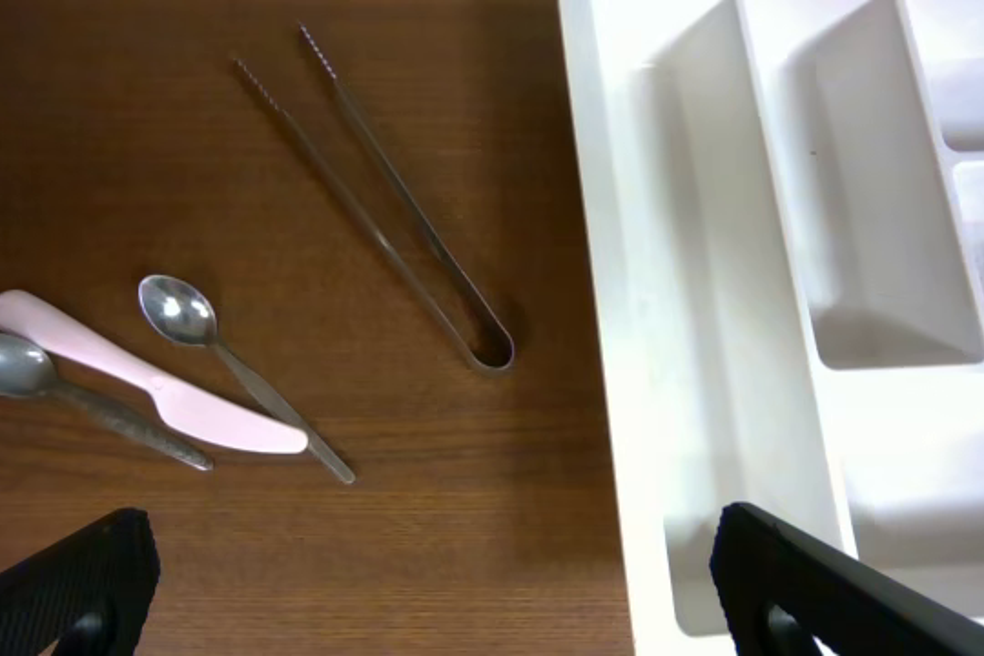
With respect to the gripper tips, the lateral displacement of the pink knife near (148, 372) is 5.6 inches left.
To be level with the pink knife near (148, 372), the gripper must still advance 7.1 inches.
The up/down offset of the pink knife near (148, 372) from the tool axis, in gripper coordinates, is 2.9 inches down.
